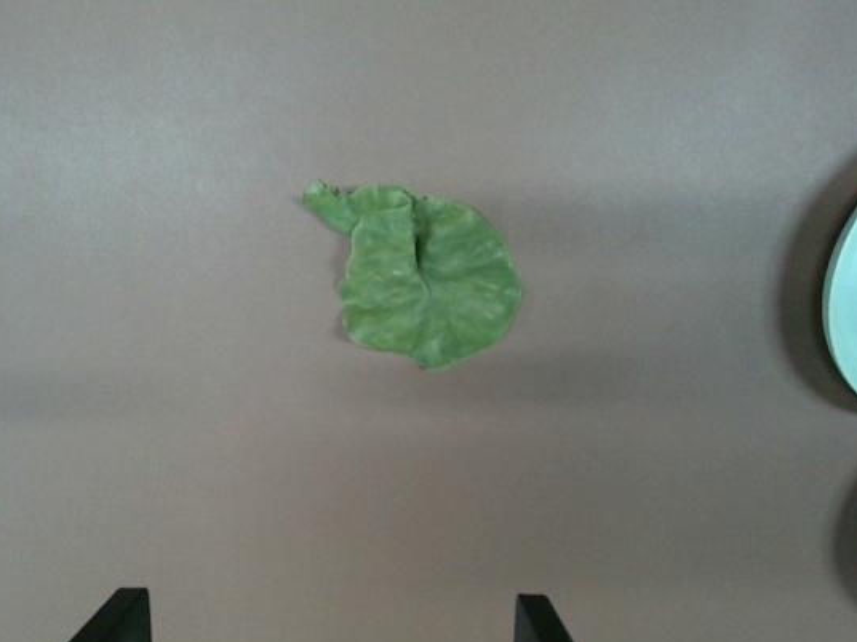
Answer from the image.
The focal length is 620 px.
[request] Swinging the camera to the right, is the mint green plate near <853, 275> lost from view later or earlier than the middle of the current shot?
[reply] later
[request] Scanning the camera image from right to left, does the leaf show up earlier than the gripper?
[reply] yes
